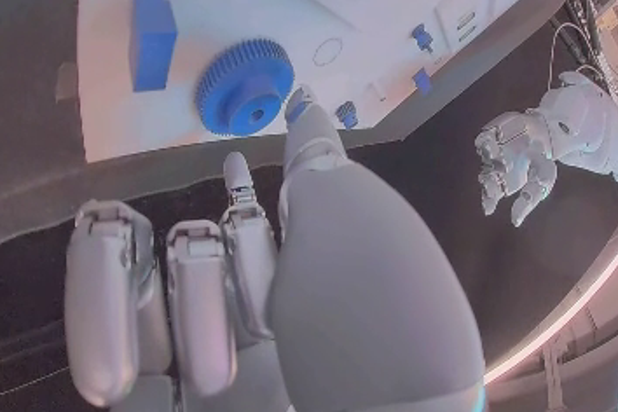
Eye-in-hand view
How far off is the gear from whoever took this picture? Tell me briefly. -> Somewhere near 0.113 m.
need distance the gear to the blue block
Tell me briefly. -> That's roughly 0.061 m.
What's the grasp width for the gear? Tell me briefly. -> Just about 0.055 m.
